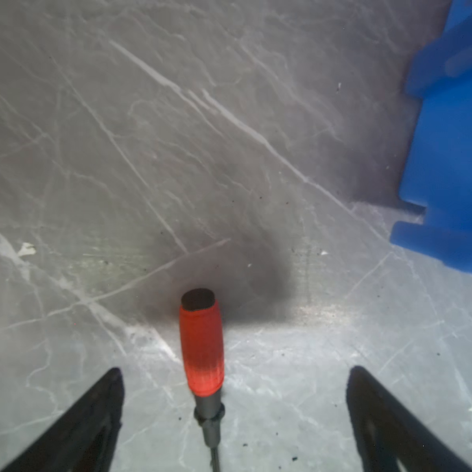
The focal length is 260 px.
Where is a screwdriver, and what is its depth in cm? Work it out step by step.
Position in the image: (200, 325)
Endpoints: (198, 288), (207, 446)
Apparent span = √((207 − 198)² + (446 − 288)²) = 158 px
Real span ≈ 7.5 cm
Distance = focal length × real span ÷ apparent span = 260 × 7.5 ÷ 158 = 12.3 cm
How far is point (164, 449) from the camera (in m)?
0.141
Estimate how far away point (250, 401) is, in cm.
13.9
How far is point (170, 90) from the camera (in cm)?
11.3
